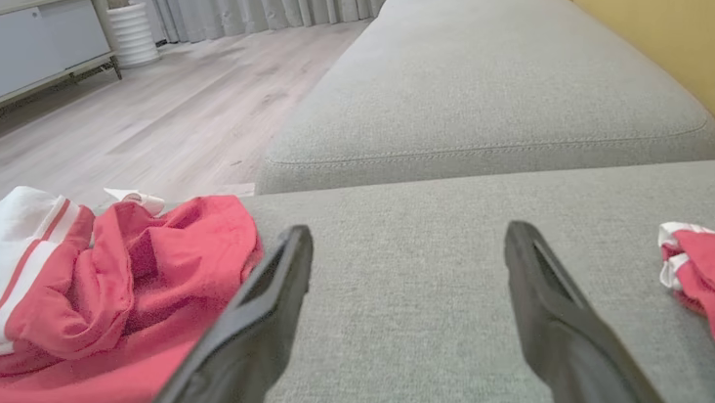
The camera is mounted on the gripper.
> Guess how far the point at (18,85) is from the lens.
89.6 in.
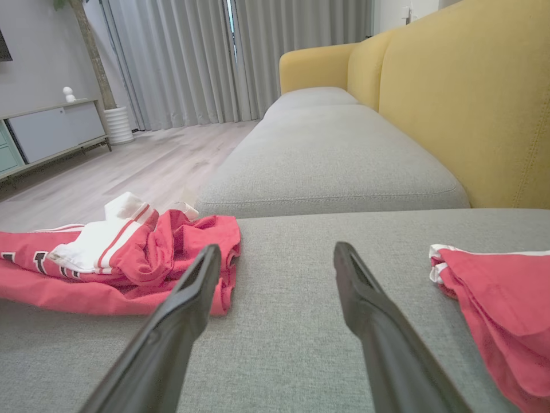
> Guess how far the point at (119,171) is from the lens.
83.1 in.
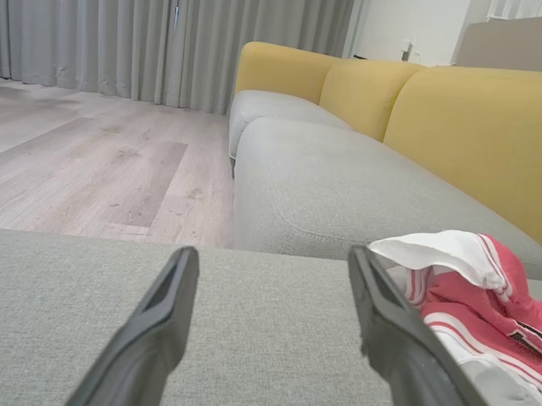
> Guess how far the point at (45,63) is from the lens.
129.3 in.
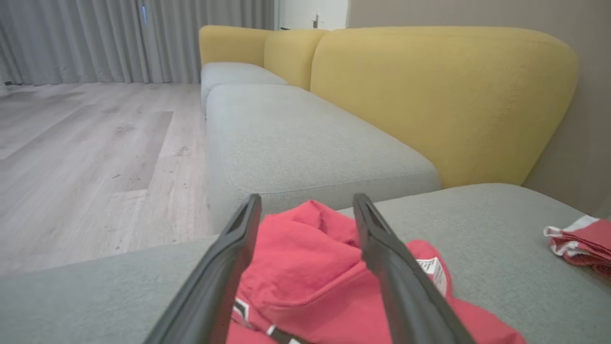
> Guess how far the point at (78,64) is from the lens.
96.8 in.
